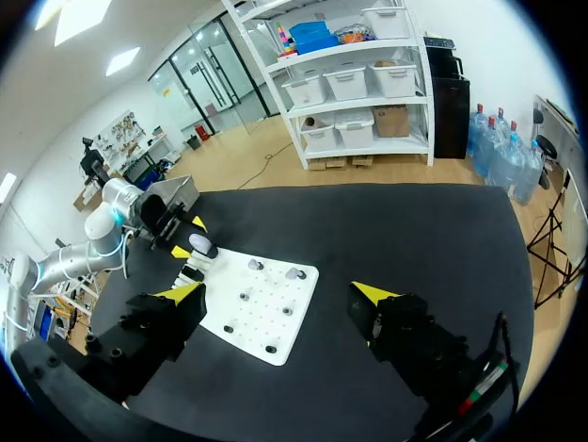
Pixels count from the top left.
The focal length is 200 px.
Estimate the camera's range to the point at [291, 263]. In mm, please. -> 319 millimeters.
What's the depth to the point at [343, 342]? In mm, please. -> 215 millimeters.
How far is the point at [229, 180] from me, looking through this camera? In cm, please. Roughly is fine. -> 229 centimeters.
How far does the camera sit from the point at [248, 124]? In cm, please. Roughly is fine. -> 353 centimeters.
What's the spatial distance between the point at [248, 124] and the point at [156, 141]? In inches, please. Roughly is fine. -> 91 inches.
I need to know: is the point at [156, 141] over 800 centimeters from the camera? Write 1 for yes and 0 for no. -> 0
